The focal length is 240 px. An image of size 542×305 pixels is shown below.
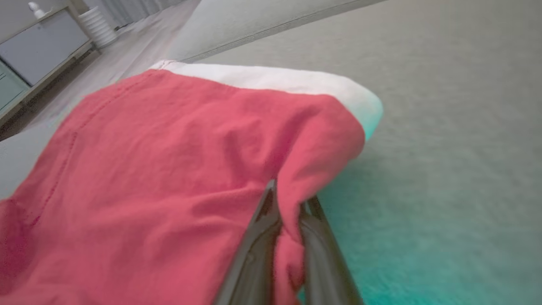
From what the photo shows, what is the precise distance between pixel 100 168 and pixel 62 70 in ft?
9.420

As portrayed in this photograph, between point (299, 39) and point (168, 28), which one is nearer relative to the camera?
point (299, 39)

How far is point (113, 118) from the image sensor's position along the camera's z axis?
129 mm

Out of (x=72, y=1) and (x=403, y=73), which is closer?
(x=403, y=73)

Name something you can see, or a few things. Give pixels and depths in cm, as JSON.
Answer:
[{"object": "red shorts", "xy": [169, 156], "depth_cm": 10.6}]

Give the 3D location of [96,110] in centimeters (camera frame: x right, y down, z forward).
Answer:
(-9.2, -2.2, 13.1)

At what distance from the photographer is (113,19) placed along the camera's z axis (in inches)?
132.84

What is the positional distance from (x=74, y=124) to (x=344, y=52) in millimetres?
194

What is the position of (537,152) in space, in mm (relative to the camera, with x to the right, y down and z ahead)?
(121, 0, 96)

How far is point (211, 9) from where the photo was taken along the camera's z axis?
23.01 inches

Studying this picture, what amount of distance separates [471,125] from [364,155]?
56mm

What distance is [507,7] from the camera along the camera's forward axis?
185 mm

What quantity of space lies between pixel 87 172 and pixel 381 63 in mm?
194

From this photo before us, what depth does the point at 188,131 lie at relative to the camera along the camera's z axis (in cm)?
11.1

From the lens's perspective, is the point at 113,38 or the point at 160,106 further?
the point at 113,38

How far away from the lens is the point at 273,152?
0.316ft

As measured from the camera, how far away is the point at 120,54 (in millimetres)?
2304

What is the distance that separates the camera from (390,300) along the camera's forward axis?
0.081 m
